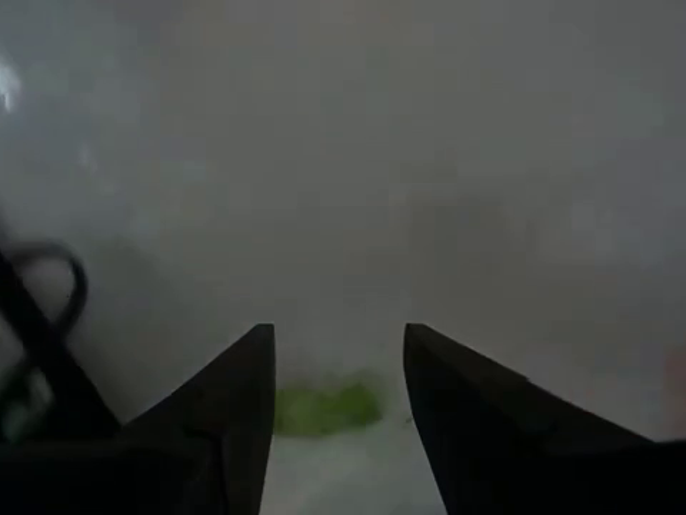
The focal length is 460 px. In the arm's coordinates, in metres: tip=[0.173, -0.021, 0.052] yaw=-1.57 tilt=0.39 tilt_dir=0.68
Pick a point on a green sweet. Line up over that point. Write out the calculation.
Green sweet: pixel (326, 405)
Spot straight below the gripper: (371, 306)
Error right in the picture ≈ -0.017 m
Error up in the picture ≈ -0.039 m
Picture right, in the arm's axes = (cos(yaw), sin(yaw)) = (cos(-1.57), sin(-1.57)) = (0.001, -1.000)
Picture up, in the arm's axes = (-sin(yaw), cos(yaw)) = (1.000, 0.001)
Move = error right × picture right + error up × picture up = -0.017 × (0.001, -1.000) + (-0.039) × (1.000, 0.001) = (-0.039, 0.017) m
Goal = tip + move = (0.173, -0.021) + (-0.039, 0.017) = (0.134, -0.004) m
Distance to move = √((-0.039)² + 0.017²) = 0.043 m
Lined up before the move (within 0.02 m)? 0.043 ≥ 0.02, so no
